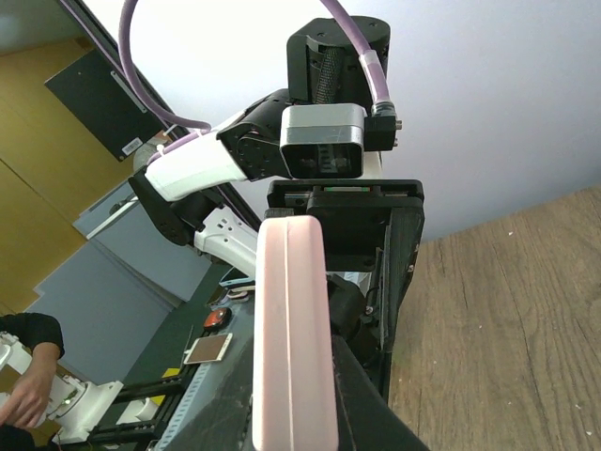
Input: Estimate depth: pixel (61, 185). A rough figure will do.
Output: 327 centimeters
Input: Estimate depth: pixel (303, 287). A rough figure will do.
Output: 6 centimeters
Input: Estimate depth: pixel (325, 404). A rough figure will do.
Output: 6 centimeters
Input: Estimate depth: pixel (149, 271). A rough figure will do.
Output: 348 centimeters
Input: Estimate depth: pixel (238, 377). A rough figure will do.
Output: 7 centimeters
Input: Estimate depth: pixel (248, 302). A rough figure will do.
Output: 97 centimeters
